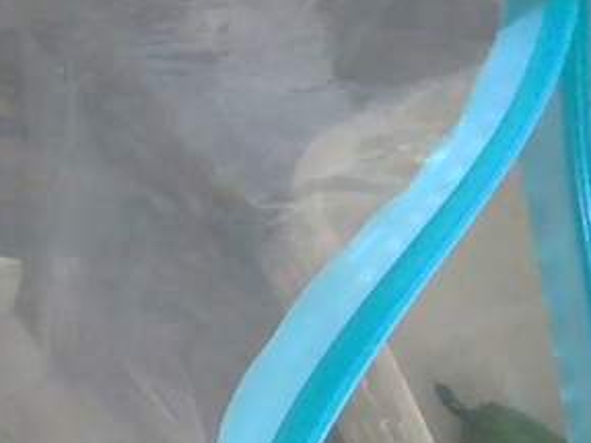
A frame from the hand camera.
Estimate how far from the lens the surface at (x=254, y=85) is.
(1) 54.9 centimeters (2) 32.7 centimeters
(2) 32.7 centimeters
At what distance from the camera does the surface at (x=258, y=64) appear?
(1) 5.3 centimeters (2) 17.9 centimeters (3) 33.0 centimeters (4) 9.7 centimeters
(3) 33.0 centimeters
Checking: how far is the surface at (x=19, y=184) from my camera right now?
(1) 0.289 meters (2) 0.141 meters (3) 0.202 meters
(1) 0.289 meters
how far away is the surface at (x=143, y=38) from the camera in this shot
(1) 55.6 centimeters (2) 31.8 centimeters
(2) 31.8 centimeters
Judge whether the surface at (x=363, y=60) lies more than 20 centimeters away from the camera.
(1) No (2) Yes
(2) Yes
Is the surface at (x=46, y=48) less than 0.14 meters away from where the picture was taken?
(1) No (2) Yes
(1) No
